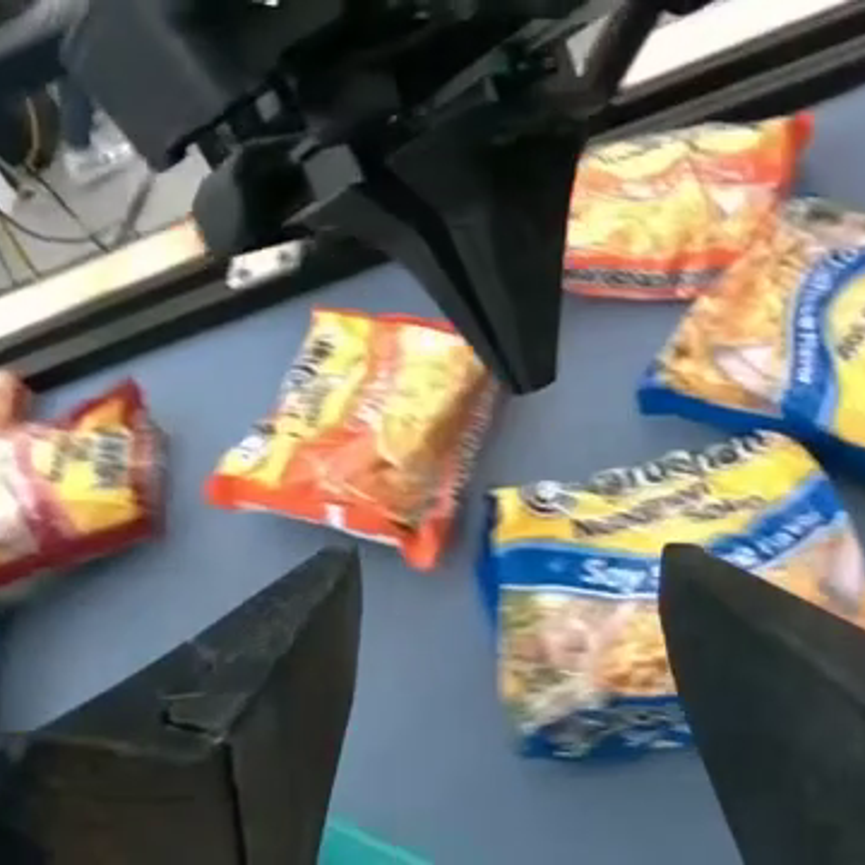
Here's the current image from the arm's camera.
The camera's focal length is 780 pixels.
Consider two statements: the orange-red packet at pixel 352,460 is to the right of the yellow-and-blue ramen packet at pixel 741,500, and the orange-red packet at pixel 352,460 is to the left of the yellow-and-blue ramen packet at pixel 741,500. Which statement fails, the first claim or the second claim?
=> The first claim.
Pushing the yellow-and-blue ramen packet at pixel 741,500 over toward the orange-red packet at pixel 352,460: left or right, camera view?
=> Left.
